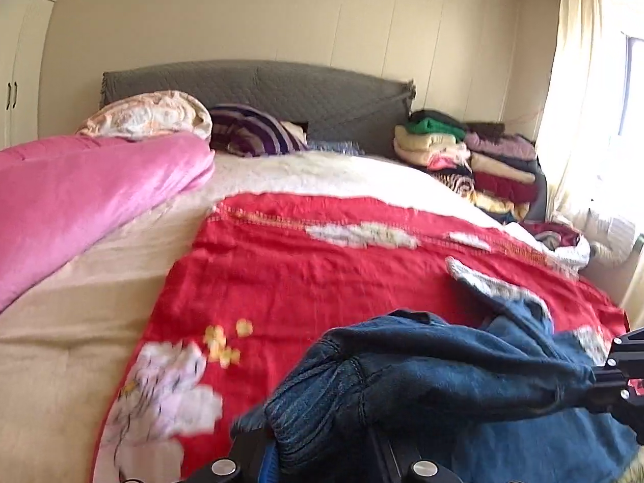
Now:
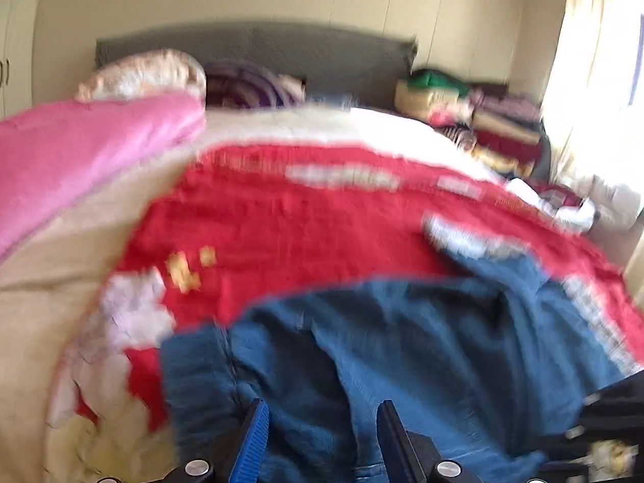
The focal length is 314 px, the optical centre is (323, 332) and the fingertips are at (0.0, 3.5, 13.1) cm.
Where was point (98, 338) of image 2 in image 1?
[138, 418]
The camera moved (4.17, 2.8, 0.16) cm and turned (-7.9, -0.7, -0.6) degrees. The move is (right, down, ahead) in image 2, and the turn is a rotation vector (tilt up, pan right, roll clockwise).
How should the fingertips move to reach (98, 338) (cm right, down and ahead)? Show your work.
In image 1: (138, 418)
Lens distortion: too large to triangulate
Depth ≈ 18.3 cm
Right of the camera ≈ -16.3 cm
Down from the camera ≈ 0.4 cm
From the fingertips = (right, down, depth) − fingertips = (-16.3, 0.4, 18.3) − (0.0, 3.5, 13.1) = (-16.3, -3.1, 5.2) cm
Would closing now pinch that exact spot? no
